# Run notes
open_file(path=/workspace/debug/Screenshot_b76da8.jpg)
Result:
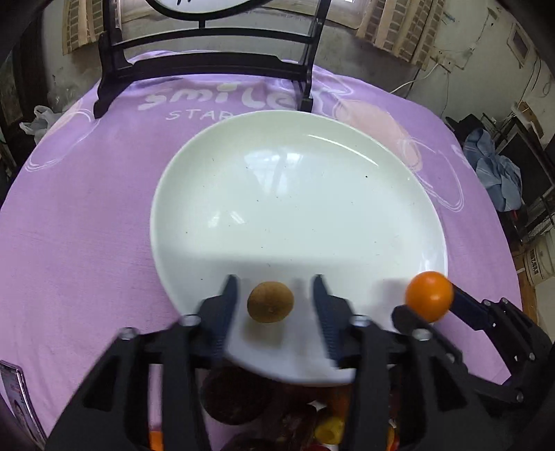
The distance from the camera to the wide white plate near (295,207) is 18 centimeters.
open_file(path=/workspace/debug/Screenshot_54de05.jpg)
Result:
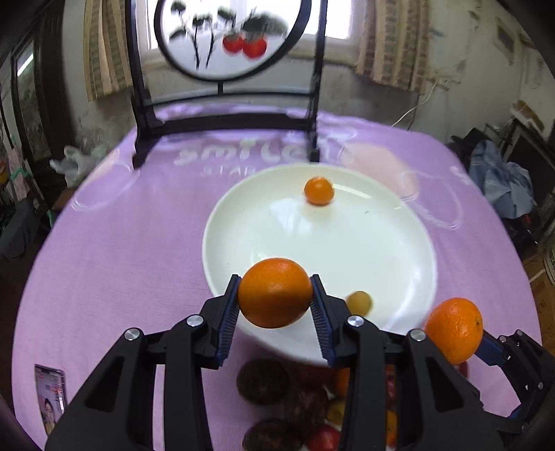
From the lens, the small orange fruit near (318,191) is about 26 centimeters away.
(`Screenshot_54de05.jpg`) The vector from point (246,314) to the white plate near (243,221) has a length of 16 centimeters.
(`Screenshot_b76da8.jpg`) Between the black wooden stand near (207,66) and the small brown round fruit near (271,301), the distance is 35 centimeters.
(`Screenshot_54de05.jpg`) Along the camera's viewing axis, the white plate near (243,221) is 25 centimeters out.
